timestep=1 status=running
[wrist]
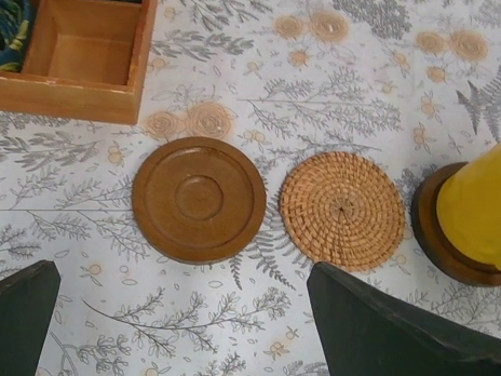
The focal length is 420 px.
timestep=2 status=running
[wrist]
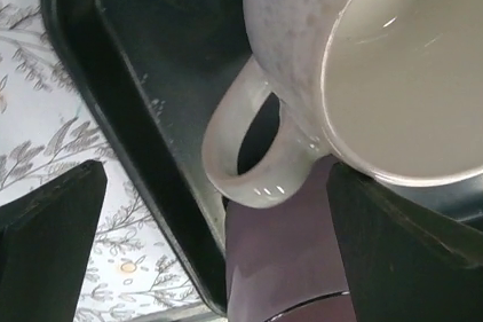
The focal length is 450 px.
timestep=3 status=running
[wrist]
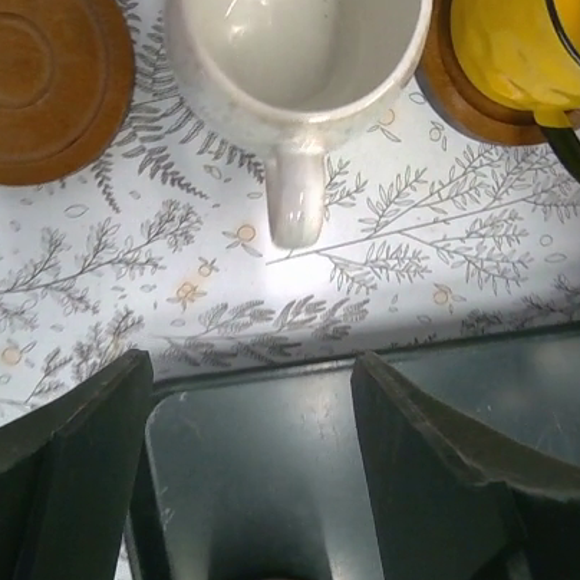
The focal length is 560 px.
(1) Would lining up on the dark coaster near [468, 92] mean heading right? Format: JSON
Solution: {"value": true}
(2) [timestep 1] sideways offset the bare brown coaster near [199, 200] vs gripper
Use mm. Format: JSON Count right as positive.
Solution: {"right_mm": 10}
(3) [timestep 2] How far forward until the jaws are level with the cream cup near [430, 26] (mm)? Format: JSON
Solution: {"value_mm": 45}
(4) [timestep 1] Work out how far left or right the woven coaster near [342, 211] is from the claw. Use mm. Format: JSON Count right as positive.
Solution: {"right_mm": 130}
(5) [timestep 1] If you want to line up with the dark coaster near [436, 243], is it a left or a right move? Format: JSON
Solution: {"value": "right"}
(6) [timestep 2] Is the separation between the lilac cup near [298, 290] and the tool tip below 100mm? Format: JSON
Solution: {"value": true}
